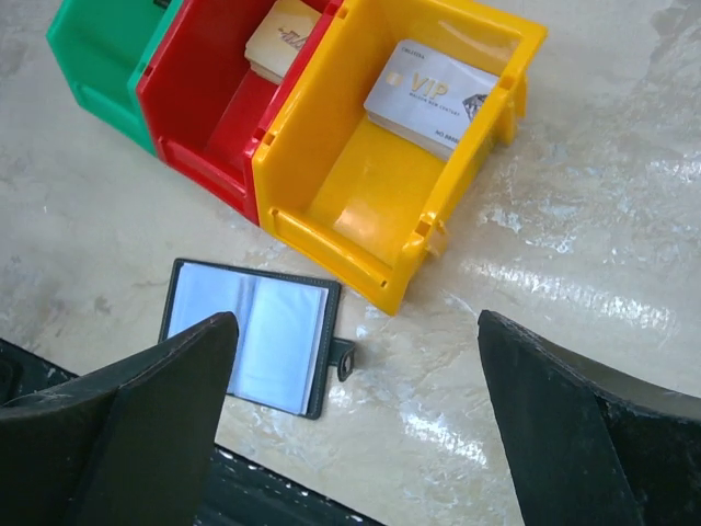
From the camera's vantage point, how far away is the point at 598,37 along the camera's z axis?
28.3 centimetres

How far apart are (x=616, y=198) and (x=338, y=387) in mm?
225

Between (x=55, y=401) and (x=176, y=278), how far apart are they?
0.32 metres

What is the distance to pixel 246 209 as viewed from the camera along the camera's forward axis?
31.2 cm

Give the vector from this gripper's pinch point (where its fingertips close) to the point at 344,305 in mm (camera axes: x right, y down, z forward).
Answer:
(-10, 8, 173)

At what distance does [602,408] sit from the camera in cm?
7.4

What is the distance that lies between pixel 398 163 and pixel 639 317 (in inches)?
7.33

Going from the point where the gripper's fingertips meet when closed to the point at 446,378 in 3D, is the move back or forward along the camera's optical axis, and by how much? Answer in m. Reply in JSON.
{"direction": "forward", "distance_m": 0.143}

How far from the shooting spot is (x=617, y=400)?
75 millimetres

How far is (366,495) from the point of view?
301 mm

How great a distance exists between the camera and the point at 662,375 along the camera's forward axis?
0.25 metres

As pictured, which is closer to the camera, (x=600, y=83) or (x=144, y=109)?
(x=600, y=83)

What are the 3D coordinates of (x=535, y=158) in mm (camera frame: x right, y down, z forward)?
(118, -75, 288)

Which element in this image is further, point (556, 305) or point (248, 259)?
point (248, 259)

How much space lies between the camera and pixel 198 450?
0.377ft

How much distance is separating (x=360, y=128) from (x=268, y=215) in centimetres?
9.9

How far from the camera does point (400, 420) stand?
0.30 m

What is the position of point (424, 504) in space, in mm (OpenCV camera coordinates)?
(44, 158, 288)

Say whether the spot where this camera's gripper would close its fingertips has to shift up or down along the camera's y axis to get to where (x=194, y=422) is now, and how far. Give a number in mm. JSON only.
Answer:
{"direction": "down", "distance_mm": 22}

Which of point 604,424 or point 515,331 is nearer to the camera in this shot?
point 604,424

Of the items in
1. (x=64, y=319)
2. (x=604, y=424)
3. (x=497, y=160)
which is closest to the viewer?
(x=604, y=424)

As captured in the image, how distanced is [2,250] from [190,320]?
0.27m

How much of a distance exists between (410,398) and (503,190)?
15.7cm

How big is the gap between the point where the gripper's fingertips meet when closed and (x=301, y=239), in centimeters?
15.4

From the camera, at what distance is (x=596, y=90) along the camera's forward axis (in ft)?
0.92

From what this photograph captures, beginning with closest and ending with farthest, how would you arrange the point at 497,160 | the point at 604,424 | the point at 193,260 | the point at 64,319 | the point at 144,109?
the point at 604,424, the point at 497,160, the point at 144,109, the point at 193,260, the point at 64,319

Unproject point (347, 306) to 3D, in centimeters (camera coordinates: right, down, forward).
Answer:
(-0.9, 2.7, 32.1)
